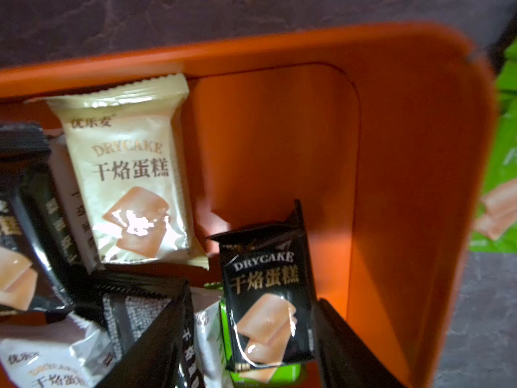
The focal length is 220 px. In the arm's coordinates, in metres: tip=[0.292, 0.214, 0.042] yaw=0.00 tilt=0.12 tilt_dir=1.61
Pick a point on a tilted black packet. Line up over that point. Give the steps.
Tilted black packet: at (268, 292)
Where the gripper would land: (246, 309)
Gap right in the picture ≈ 0.010 m
Gap up in the picture ≈ 0.007 m
Picture right, in the arm's axes = (cos(yaw), sin(yaw)) = (cos(0.00), sin(0.00)) = (1.000, 0.000)
Picture up, in the arm's axes = (-sin(yaw), cos(yaw)) = (0.000, 1.000)
Move = gap right · picture right + gap up · picture up = 0.010 · (1.000, 0.000) + 0.007 · (0.000, 1.000) = (0.010, 0.007) m
Target = tip + move = (0.292, 0.214) + (0.010, 0.007) = (0.302, 0.221) m
Length of the move = √(0.010² + 0.007²) = 0.012 m
Already lined up (within 0.02 m)? 0.012 < 0.02, so yes
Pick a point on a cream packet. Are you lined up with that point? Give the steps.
Cream packet: at (133, 168)
Where the gripper would land: (246, 309)
Gap right in the picture ≈ -0.046 m
Gap up in the picture ≈ 0.058 m
Picture right, in the arm's axes = (cos(yaw), sin(yaw)) = (cos(0.00), sin(0.00)) = (1.000, 0.000)
Picture up, in the arm's axes = (-sin(yaw), cos(yaw)) = (0.000, 1.000)
Move = gap right · picture right + gap up · picture up = -0.046 · (1.000, 0.000) + 0.058 · (0.000, 1.000) = (-0.046, 0.058) m
Target = tip + move = (0.292, 0.214) + (-0.046, 0.058) = (0.246, 0.272) m
Length of the move = √((-0.046)² + 0.058²) = 0.074 m
Lined up (within 0.02 m)? 0.074 ≥ 0.02, so no
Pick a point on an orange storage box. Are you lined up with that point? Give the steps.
Orange storage box: at (408, 168)
Where the gripper would land: (246, 309)
Gap right in the picture ≈ 0.051 m
Gap up in the picture ≈ 0.063 m
Picture right, in the arm's axes = (cos(yaw), sin(yaw)) = (cos(0.00), sin(0.00)) = (1.000, 0.000)
Picture up, in the arm's axes = (-sin(yaw), cos(yaw)) = (0.000, 1.000)
Move = gap right · picture right + gap up · picture up = 0.051 · (1.000, 0.000) + 0.063 · (0.000, 1.000) = (0.051, 0.063) m
Target = tip + move = (0.292, 0.214) + (0.051, 0.063) = (0.343, 0.277) m
Length of the move = √(0.051² + 0.063²) = 0.081 m
Lined up (within 0.02 m)? 0.081 ≥ 0.02, so no
